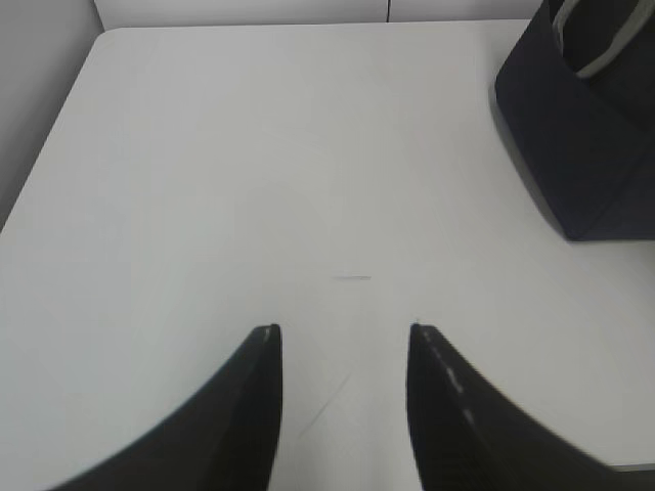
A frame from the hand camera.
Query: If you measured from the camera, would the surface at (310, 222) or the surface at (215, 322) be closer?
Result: The surface at (215, 322).
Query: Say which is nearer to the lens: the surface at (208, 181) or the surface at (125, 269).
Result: The surface at (125, 269).
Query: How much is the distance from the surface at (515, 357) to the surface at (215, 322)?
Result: 22.6 cm.
